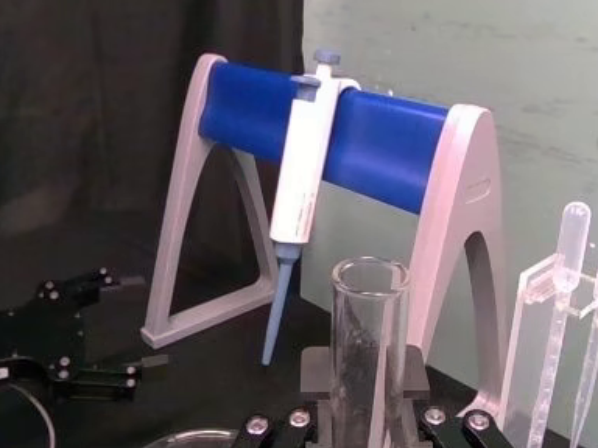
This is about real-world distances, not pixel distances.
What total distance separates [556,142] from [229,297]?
1.404 feet

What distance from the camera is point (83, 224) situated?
871 millimetres

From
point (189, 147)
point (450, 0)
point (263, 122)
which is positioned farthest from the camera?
point (450, 0)

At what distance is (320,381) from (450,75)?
719mm

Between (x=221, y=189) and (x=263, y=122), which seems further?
(x=221, y=189)

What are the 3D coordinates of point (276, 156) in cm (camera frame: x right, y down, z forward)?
(-1.8, -5.4, 48.2)

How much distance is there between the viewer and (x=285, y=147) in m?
0.43

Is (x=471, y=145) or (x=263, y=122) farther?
(x=263, y=122)

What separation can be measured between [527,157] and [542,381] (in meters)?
0.45

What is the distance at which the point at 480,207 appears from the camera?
15.21 inches

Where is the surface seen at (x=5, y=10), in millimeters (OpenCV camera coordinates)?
(-356, -260, 729)

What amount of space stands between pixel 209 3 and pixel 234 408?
0.58 m

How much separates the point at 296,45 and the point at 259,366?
536mm

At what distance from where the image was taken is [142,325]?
2.102 feet

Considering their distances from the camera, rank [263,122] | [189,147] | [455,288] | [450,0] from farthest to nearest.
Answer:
[455,288]
[450,0]
[189,147]
[263,122]

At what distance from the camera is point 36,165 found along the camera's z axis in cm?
83.3

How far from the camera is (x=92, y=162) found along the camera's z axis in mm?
878

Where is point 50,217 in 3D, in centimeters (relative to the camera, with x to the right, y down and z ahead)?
(-35.0, -1.1, 87.5)

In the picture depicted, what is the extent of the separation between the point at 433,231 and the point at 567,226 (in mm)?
75

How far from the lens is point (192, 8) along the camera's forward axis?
855mm

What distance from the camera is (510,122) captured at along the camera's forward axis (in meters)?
0.76

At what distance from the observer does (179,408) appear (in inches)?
21.10

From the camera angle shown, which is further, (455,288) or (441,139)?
(455,288)
